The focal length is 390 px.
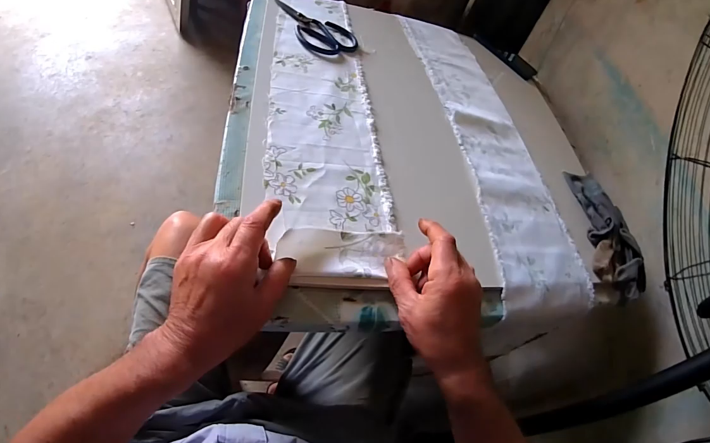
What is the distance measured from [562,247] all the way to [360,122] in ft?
1.10

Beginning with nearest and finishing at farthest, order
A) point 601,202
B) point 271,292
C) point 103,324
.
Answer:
point 271,292 < point 601,202 < point 103,324

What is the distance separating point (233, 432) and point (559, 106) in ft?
3.16

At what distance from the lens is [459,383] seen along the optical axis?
0.31 meters

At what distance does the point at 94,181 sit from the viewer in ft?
3.24

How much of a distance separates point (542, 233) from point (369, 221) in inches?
10.32

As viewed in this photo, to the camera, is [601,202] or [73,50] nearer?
[601,202]

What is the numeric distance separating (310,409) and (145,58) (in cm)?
148.0

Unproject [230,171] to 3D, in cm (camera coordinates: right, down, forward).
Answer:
(-13.6, -5.4, 40.9)

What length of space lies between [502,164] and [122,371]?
54.5cm

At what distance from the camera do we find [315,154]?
1.474 ft

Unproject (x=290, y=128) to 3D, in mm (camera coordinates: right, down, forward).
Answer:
(-78, -113, 459)

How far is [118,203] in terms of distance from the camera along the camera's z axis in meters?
0.98

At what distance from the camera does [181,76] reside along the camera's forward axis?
1324 millimetres

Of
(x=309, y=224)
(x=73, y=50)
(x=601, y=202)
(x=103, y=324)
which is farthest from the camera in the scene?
(x=73, y=50)

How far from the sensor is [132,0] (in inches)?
58.91

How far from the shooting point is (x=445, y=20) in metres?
1.68

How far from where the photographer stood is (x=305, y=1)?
25.71 inches

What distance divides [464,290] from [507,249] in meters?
0.17

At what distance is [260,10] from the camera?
0.61m

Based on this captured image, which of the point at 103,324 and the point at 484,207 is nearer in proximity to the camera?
the point at 484,207

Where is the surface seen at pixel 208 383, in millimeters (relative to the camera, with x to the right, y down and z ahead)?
(-203, 233, 490)

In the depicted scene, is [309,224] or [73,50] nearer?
[309,224]
